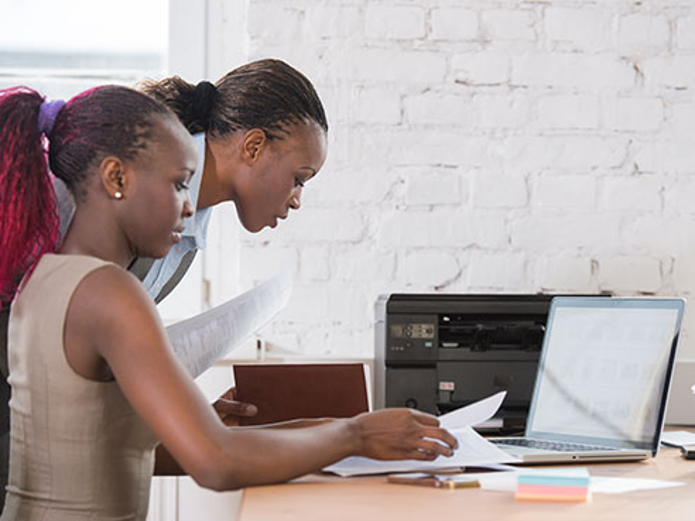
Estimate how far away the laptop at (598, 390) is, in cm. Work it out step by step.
Opposite edges: (488, 439), (660, 438)
Real span ≈ 27.3 cm
Apparent span = √((660 − 488)² + (439 − 438)²) = 172 px
Focal length ≈ 1510 px
Depth = focal length × real span / apparent span = 1510 × 27.3 / 172 = 239.7 cm
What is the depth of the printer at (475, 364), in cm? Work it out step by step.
Opposite edges: (374, 360), (539, 360)
Real span ≈ 30.1 cm
Apparent span = 539 − 374 = 165 px
Depth = focal length × real span / apparent span = 1510 × 30.1 / 165 = 275.5 cm
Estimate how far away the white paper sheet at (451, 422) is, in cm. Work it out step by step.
Opposite edges: (323, 469), (507, 393)
Real span ≈ 28.8 cm
Apparent span = √((507 − 323)² + (469 − 393)²) = 199 px
Depth = focal length × real span / apparent span = 1510 × 28.8 / 199 = 218.5 cm
